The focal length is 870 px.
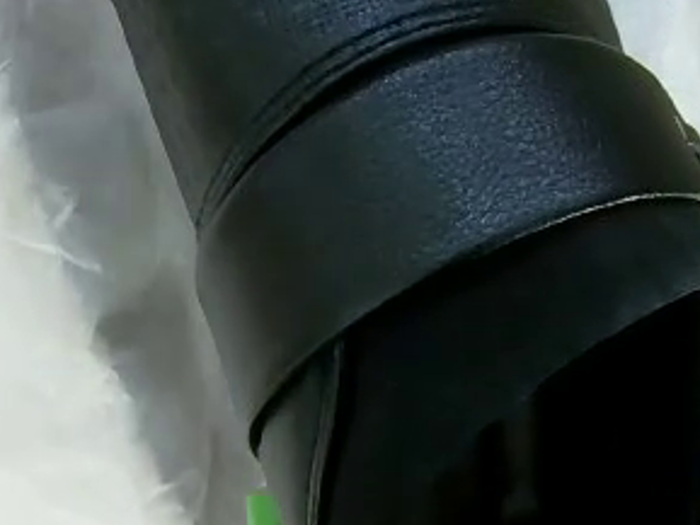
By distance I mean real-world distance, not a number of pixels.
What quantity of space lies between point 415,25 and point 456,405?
0.140 ft

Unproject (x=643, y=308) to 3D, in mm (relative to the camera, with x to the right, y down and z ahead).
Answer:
(32, 5, 92)

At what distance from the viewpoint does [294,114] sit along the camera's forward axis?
99 mm

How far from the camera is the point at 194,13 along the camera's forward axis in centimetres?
10.5

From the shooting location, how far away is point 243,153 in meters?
0.103

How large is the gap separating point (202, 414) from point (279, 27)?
0.349 ft

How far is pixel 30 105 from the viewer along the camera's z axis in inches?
6.33

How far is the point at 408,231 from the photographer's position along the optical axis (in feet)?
0.298

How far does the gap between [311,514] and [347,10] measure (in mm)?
58

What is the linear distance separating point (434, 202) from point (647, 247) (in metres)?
0.024

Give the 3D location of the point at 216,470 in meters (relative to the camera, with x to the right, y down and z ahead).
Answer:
(-0.029, 0.046, 0.188)

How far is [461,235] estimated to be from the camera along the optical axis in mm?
89

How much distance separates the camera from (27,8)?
156mm

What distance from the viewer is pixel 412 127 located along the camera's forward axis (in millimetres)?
94

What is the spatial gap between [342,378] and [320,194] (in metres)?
0.020

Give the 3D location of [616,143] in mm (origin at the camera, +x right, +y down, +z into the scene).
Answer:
(30, -13, 95)

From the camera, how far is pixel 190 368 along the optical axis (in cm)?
18.1
